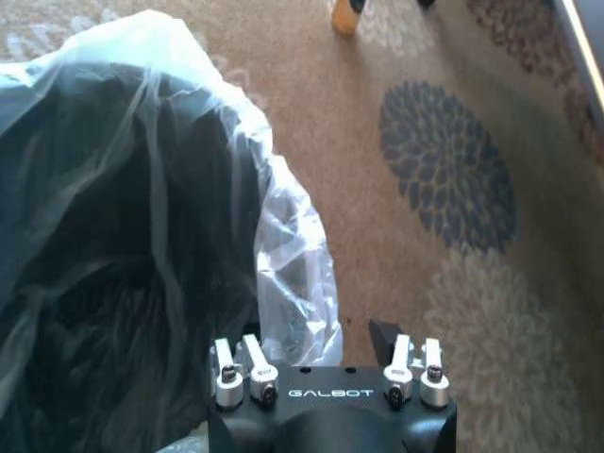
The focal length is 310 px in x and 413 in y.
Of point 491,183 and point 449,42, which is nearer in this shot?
point 491,183

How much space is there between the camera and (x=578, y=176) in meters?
0.851

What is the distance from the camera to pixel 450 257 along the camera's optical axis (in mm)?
582

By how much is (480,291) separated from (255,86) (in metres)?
0.512

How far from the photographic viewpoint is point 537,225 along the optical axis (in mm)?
708

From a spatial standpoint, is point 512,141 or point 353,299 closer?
point 353,299

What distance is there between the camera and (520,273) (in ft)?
2.063

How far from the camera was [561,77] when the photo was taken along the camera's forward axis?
1055mm

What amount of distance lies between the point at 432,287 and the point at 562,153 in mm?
650

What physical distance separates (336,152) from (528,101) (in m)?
0.718

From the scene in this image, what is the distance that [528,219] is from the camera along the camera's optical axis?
2.313 ft

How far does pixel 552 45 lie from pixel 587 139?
1.166 ft

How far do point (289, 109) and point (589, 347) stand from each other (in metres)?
0.693

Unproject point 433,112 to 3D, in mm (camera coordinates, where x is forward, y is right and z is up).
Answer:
(734, 308, 215)

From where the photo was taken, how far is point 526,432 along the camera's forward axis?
1.627 ft

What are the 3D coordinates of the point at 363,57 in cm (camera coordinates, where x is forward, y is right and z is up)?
(72.5, 14.0, 31.1)

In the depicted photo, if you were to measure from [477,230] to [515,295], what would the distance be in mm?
117

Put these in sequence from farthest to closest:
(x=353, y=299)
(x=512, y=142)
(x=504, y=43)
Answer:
(x=504, y=43), (x=512, y=142), (x=353, y=299)

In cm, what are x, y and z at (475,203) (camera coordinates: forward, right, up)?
(66.2, 36.8, 4.8)

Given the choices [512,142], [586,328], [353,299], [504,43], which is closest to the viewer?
[353,299]

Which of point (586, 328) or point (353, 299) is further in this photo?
point (586, 328)

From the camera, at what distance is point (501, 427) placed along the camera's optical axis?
0.484 metres

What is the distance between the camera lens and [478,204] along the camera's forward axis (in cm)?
66.4
